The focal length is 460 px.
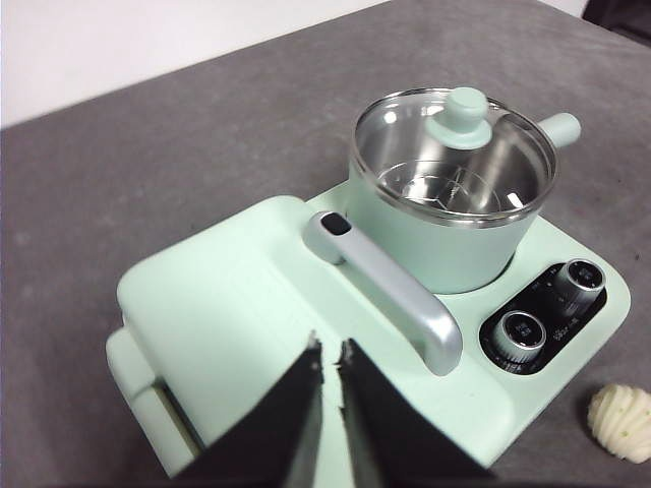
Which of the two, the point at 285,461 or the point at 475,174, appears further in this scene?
the point at 475,174

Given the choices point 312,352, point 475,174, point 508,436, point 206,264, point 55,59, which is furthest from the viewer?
point 55,59

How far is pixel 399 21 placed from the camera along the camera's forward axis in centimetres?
82.6

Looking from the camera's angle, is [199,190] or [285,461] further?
[199,190]

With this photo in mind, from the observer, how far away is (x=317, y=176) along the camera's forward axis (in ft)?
1.80

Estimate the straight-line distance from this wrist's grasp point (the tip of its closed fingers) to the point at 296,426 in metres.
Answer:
0.04

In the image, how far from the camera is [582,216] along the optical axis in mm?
526

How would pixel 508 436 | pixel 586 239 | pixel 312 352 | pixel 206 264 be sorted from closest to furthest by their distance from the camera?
1. pixel 312 352
2. pixel 508 436
3. pixel 206 264
4. pixel 586 239

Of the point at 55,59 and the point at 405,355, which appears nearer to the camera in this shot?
the point at 405,355

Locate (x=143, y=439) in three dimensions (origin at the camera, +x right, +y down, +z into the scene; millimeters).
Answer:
(-141, 146, 346)

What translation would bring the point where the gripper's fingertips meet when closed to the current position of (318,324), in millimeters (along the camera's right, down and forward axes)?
(-11, 25, 192)

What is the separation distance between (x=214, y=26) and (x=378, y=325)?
564 mm

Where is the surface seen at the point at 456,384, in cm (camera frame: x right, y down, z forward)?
(7.6, 8.7, 28.7)

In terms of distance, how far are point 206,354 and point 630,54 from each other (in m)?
0.86

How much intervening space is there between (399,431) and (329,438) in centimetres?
20.6

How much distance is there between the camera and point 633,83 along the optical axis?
72.3 cm

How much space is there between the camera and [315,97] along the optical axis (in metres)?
0.66

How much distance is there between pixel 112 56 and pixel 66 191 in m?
0.21

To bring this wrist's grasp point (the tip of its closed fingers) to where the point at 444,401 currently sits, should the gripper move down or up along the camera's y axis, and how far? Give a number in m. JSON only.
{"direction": "down", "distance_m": 0.065}

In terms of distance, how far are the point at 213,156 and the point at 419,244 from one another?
323mm

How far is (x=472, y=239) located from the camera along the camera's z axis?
327mm

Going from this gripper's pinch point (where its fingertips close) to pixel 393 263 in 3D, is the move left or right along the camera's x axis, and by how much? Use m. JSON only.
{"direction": "right", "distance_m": 0.038}

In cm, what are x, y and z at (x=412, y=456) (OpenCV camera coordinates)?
(1.2, 3.3, 7.1)

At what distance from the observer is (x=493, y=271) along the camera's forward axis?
37.7 cm

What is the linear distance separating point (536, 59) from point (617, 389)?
58.8cm

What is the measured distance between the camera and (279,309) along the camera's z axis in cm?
32.1

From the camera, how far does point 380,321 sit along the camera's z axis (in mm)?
315
